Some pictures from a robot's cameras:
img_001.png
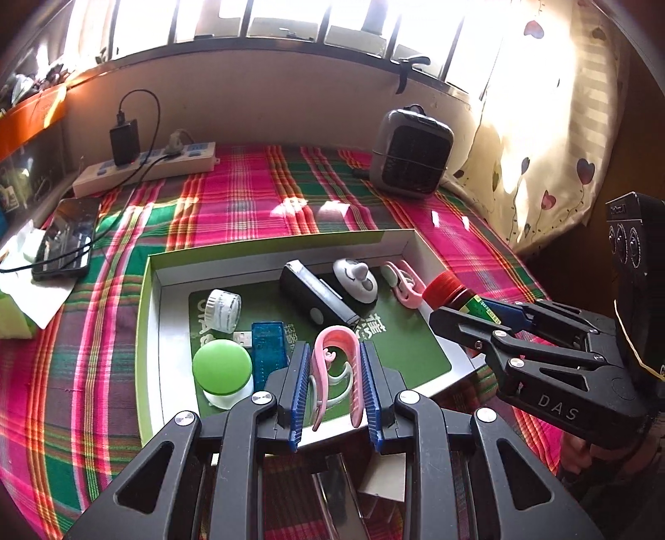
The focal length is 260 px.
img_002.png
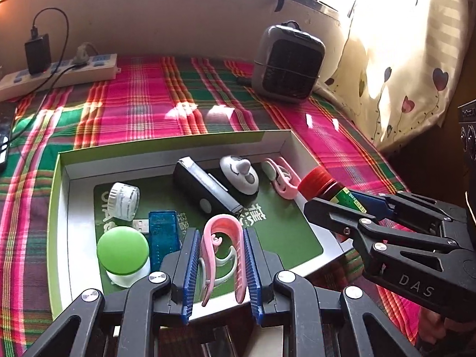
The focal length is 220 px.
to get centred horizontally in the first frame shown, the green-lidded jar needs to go right.
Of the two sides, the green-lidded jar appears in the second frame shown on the left.
